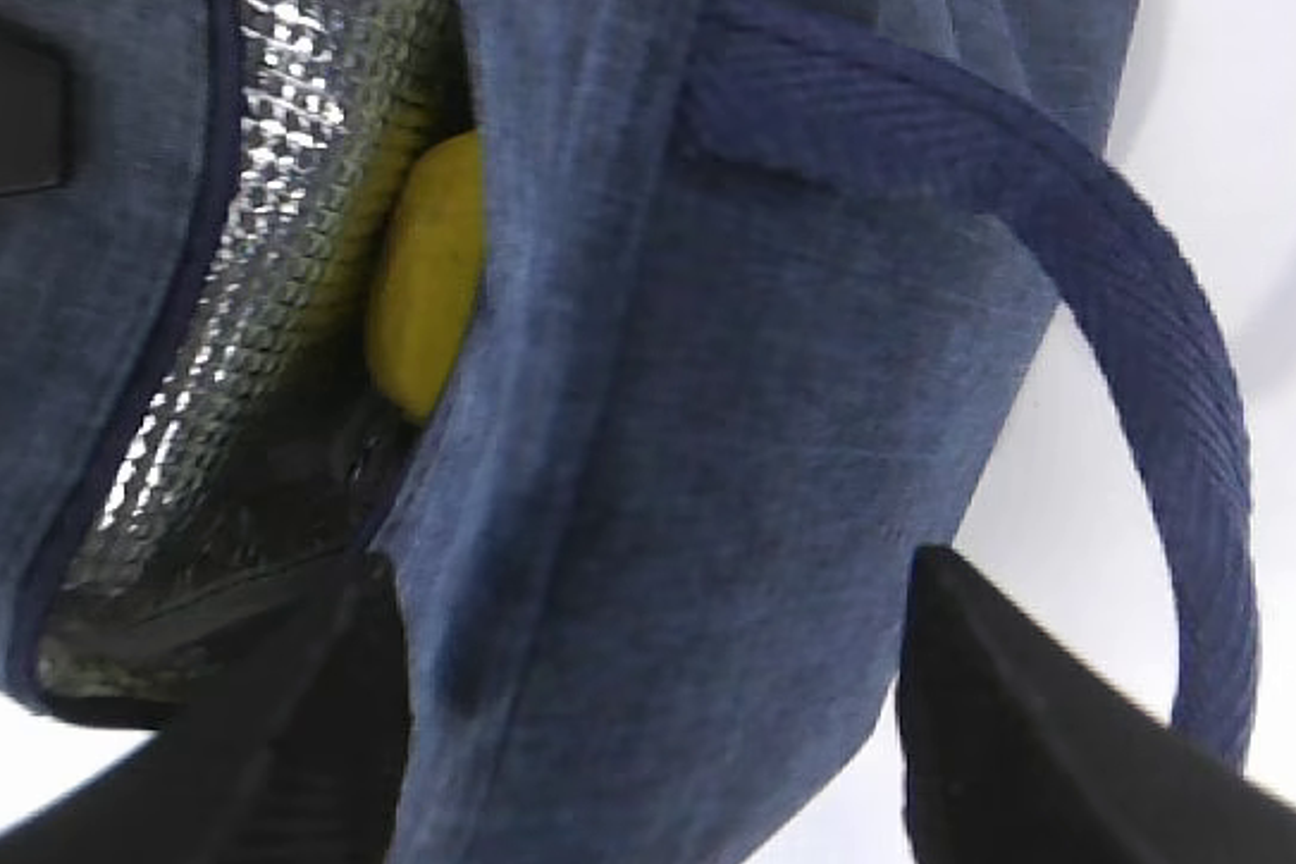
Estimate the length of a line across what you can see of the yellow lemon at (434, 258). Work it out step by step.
Physical size: about 5.7 cm
Opposite edges: (396, 405), (467, 132)
Size in pixels = sqrt((467 - 396)^2 + (405 - 132)^2) = 282 px
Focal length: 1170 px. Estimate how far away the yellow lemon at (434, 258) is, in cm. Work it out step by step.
Depth = focal length * physical size / size in pixels = 1170 * 5.7 / 282 = 23.6 cm
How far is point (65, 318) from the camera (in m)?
0.18
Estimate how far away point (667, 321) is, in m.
0.12
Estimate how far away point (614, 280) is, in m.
0.12
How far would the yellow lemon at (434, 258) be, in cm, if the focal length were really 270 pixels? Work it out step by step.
Depth = focal length * physical size / size in pixels = 270 * 5.7 / 282 = 5.5 cm
